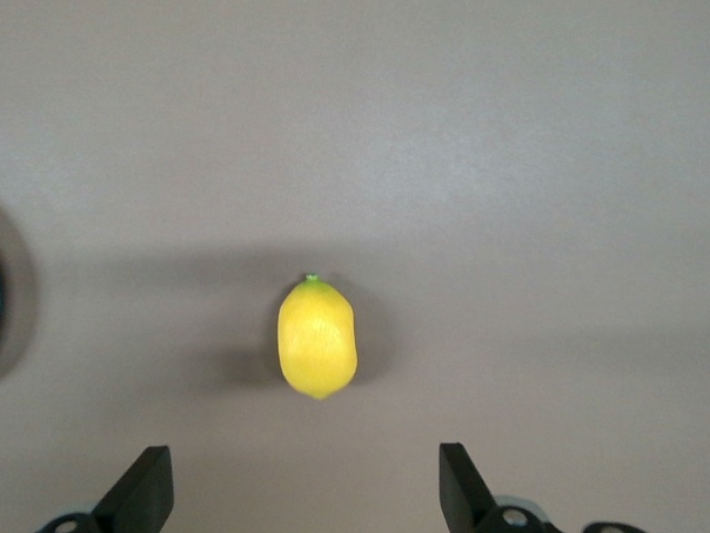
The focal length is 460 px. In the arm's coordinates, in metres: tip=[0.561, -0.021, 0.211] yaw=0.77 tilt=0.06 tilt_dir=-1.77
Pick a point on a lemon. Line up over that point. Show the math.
Lemon: pixel (316, 339)
Going straight down, the gripper lands at: (328, 342)
Gap right in the image ≈ -0.008 m
Gap up in the image ≈ 0.002 m
Image right, in the arm's axes = (cos(yaw), sin(yaw)) = (cos(0.77), sin(0.77)) = (0.718, 0.696)
Image up, in the arm's axes = (-sin(yaw), cos(yaw)) = (-0.696, 0.718)
Move = gap right * image right + gap up * image up = -0.008 * (0.718, 0.696) + 0.002 * (-0.696, 0.718) = (-0.007, -0.004) m
New position = tip + move = (0.561, -0.021) + (-0.007, -0.004) = (0.554, -0.025) m
Length of the move = sqrt((-0.007)^2 + (-0.004)^2) = 0.008 m
Lined up already (within 0.02 m)? 0.008 < 0.02, so yes
